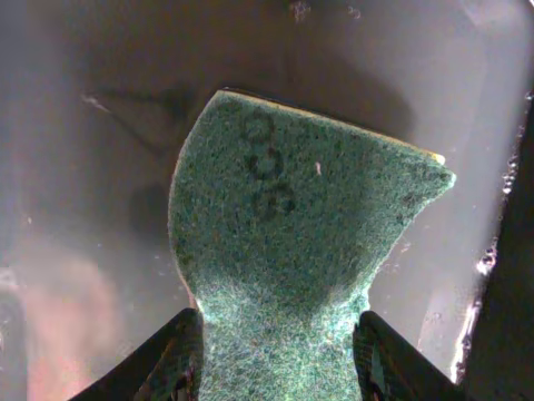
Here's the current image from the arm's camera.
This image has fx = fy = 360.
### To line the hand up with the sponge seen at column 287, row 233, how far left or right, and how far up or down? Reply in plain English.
Jog 0.3 cm to the right and 2.0 cm up.

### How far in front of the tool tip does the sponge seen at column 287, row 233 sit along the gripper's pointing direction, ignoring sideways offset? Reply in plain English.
Still 1.5 cm.

